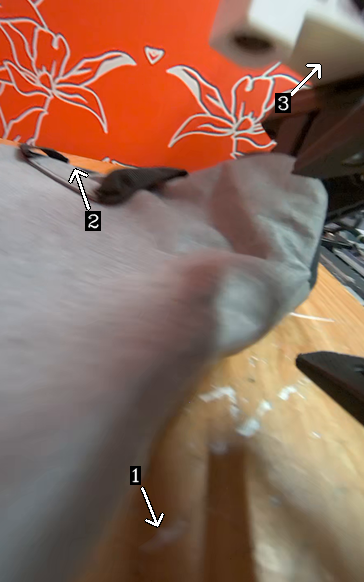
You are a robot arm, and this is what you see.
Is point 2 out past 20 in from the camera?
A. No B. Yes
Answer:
A.
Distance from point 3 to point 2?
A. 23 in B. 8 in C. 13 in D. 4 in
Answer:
B.
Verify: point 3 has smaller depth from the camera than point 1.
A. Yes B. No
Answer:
B.
